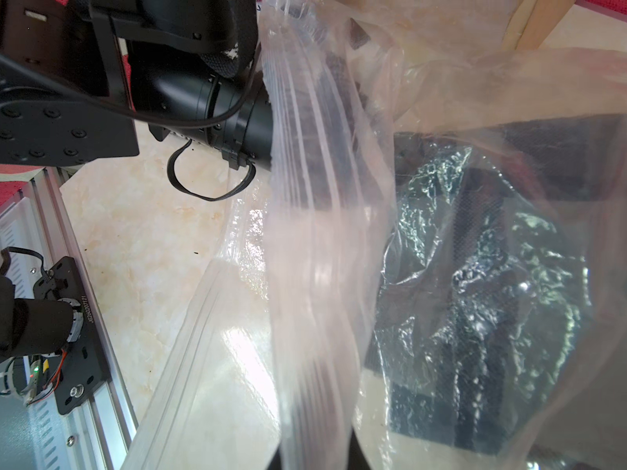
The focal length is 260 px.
Looking at the surface at (116,247) and the surface at (307,405), the one further back is the surface at (116,247).
Depth-wise, of the surface at (136,424) and the surface at (316,398), the nearer is the surface at (316,398).
The range from the camera to the surface at (94,455) is 31.3 cm.
